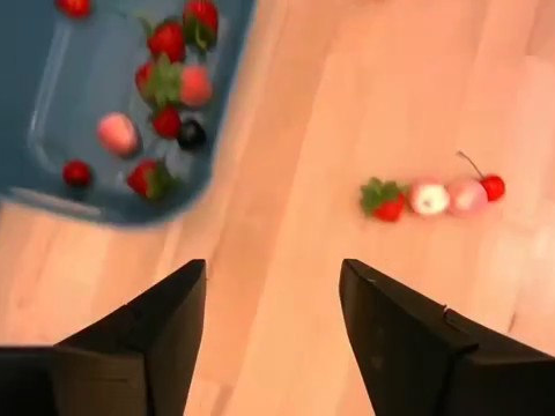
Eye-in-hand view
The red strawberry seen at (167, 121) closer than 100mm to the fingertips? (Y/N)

N

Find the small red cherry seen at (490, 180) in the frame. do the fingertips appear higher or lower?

lower

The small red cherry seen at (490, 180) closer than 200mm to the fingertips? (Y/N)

N

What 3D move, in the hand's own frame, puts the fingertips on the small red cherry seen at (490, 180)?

right: 213mm; down: 32mm; forward: 228mm

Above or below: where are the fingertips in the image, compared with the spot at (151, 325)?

above

